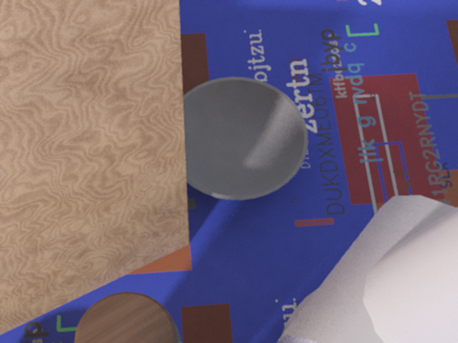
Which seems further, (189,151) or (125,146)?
(189,151)

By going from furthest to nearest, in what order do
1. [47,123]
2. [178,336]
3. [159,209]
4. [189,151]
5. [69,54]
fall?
[189,151] → [159,209] → [178,336] → [47,123] → [69,54]

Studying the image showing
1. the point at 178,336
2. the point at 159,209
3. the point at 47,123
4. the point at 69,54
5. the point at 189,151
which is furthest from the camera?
the point at 189,151

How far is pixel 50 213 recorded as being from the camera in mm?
526

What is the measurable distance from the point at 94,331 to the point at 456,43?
1.512ft

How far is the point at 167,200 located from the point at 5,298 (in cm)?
13.1

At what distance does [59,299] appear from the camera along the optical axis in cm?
63.9

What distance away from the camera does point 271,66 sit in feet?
2.502

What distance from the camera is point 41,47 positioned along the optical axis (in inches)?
15.59

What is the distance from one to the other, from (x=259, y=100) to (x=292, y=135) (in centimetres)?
4.4

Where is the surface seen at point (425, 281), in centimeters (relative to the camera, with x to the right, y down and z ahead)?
(9.2, 5.2, 40.1)

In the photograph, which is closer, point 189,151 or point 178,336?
point 178,336

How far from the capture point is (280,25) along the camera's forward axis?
0.785m

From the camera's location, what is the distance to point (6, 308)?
60.5cm

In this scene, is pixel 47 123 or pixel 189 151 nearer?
pixel 47 123

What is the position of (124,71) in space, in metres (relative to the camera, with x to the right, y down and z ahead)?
(-0.055, -0.052, 0.444)

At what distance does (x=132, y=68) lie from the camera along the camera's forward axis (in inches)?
17.54

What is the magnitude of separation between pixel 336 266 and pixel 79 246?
0.586 feet

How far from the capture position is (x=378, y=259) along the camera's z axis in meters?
0.490

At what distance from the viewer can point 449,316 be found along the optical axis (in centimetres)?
38.7

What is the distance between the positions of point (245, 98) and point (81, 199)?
0.771ft

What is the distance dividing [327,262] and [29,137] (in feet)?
0.989

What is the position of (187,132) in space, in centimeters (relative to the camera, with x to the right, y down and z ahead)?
(-3.4, -3.3, 71.3)
